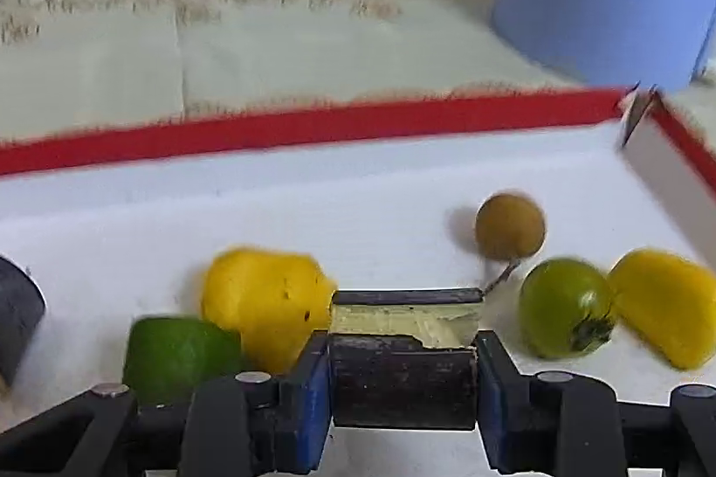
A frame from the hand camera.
### Suppose scene points in front of the lens get negative z values. Which object's z is the minimum of the two, the brown ball or the green chunk?
the brown ball

### Imagine walking toward the camera from a point far beyond both objects along its line of sight. Which would you reach first, the green chunk or the brown ball?
the brown ball

### If you stood in front of the camera facing into its lens, which hand would be on the side of the green chunk: left or right?
right

### If the green chunk is dragged toward the brown ball, which side of the green chunk trails, right or left?
left

### If a horizontal line sweeps down the photo from its top edge, which would it touch first, the brown ball or the green chunk?
the brown ball

